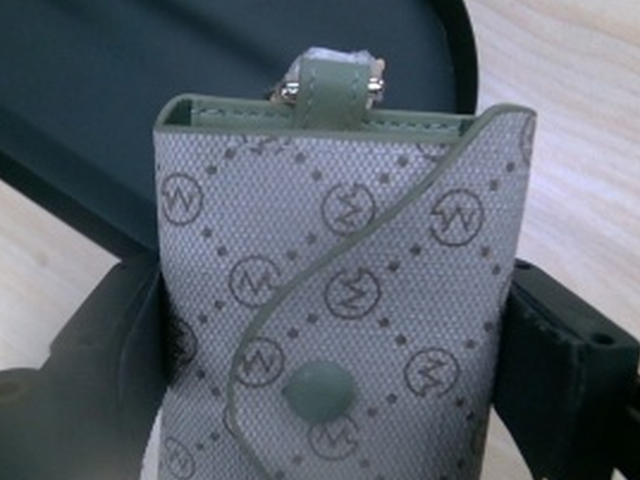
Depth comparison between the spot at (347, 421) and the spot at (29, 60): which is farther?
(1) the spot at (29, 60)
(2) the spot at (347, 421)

1

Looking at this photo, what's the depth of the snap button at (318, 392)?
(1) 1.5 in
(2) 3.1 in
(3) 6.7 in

2

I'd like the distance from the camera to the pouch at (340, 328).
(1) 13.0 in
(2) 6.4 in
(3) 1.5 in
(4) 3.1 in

4

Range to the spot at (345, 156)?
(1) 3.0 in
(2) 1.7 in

1

